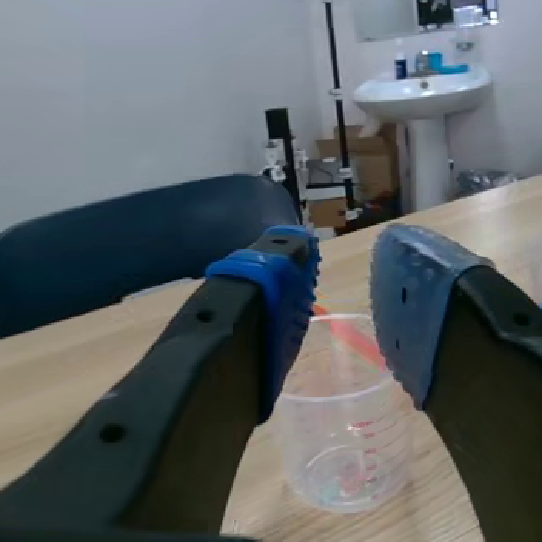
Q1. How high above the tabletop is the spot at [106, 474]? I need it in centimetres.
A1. 20.1 cm.

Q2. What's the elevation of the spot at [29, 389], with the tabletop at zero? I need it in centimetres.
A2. 0.0 cm.

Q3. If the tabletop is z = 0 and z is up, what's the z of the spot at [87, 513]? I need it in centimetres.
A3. 20.1 cm.

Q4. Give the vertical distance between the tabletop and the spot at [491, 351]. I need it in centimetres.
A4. 19.5 cm.

